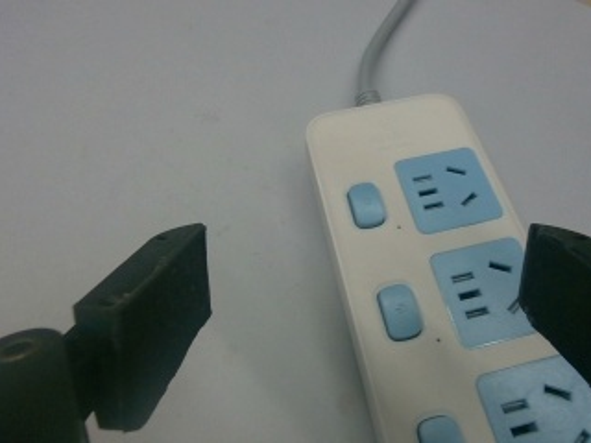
[request] How far off is the spot at x=508, y=399 from whoever took this picture?
[reply] Looks like 0.116 m.
[request] quick q: the spot at x=54, y=170 under 0.1 m from the cam?
[reply] no
[request] How much farther than the spot at x=181, y=255 is the spot at x=359, y=174 from the camera?
[reply] By about 0.077 m.
[request] Camera-to-spot at x=479, y=115 range?
[reply] Close to 0.206 m.
[request] Can you see whether the spot at x=462, y=183 or the spot at x=506, y=359 is farther from the camera?
[reply] The farther one is the spot at x=462, y=183.
[request] Distance between the spot at x=508, y=399 and the spot at x=54, y=170 please
[reply] It comes to 0.223 m.
